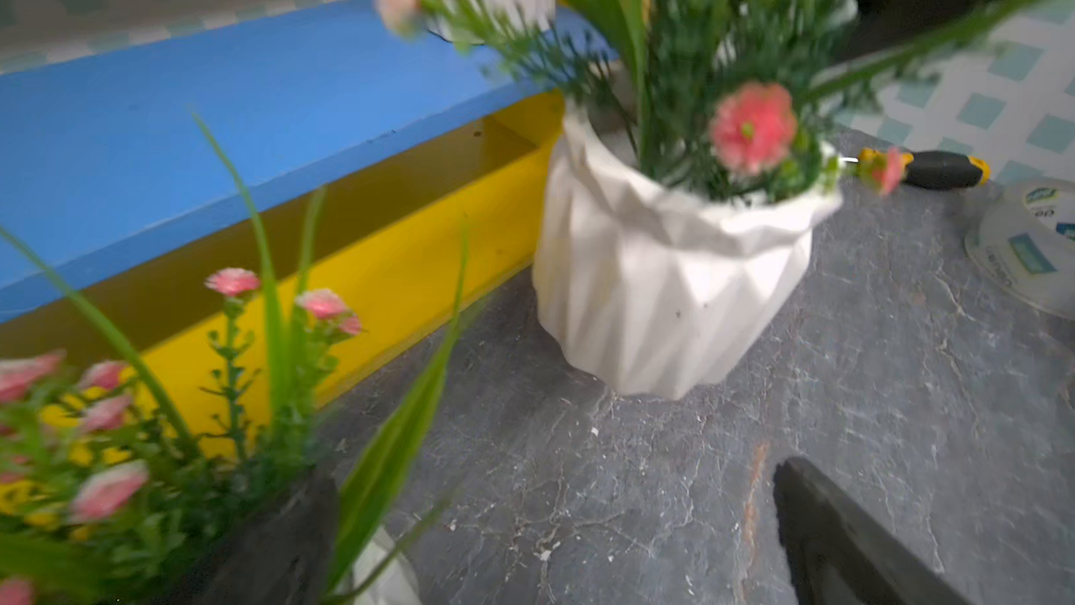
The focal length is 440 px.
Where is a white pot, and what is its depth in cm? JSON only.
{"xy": [667, 275], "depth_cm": 11.7}
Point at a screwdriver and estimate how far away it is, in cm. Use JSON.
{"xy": [941, 171], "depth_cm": 40.9}
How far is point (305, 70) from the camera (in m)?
0.248
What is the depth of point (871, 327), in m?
0.307
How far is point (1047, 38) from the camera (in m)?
0.403
